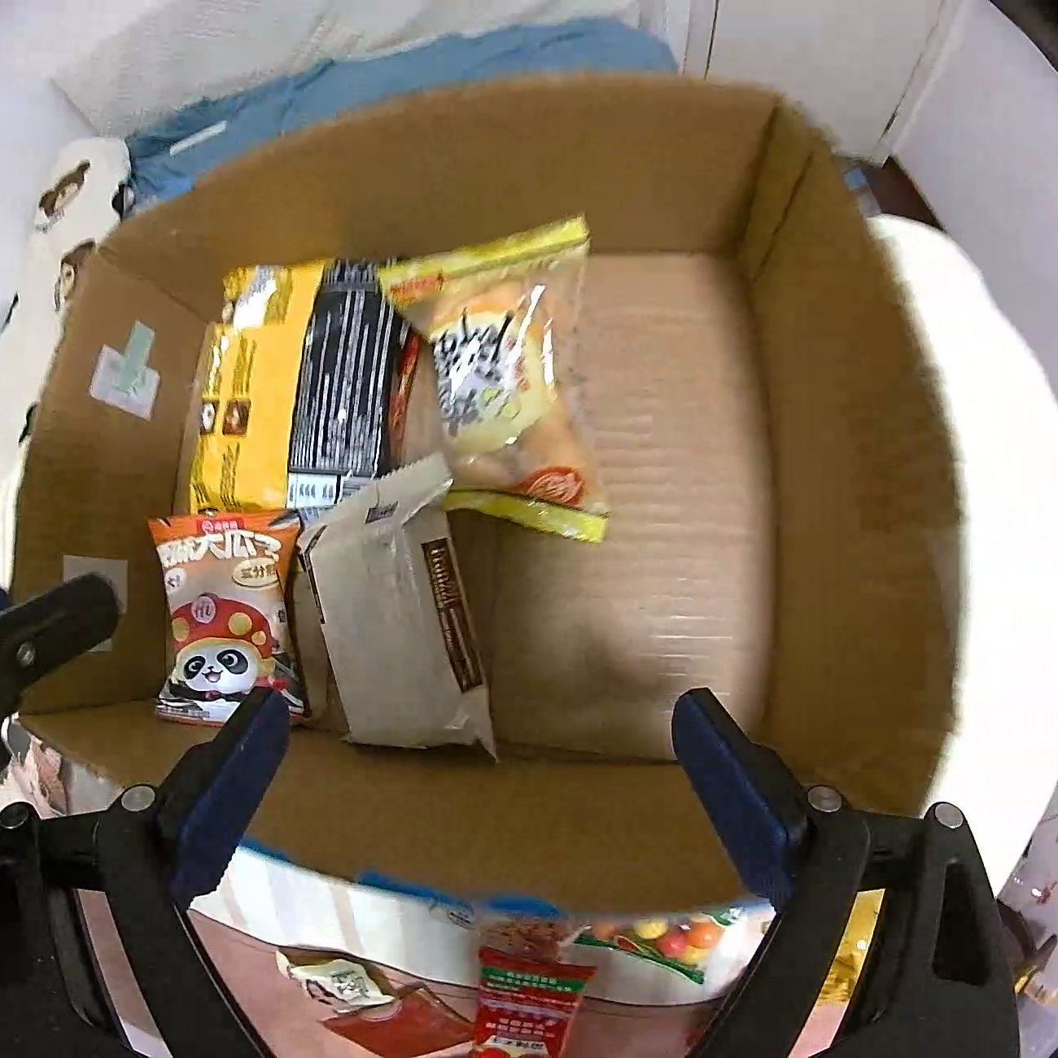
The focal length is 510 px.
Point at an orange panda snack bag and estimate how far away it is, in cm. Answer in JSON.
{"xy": [226, 615], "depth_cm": 19.7}
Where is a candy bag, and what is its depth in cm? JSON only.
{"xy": [662, 945], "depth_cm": 16.3}
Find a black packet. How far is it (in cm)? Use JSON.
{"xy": [348, 375], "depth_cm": 19.8}
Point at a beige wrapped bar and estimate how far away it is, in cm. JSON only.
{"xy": [401, 619], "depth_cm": 17.4}
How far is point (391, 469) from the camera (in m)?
0.205
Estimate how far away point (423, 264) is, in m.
0.188
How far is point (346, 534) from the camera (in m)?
0.179
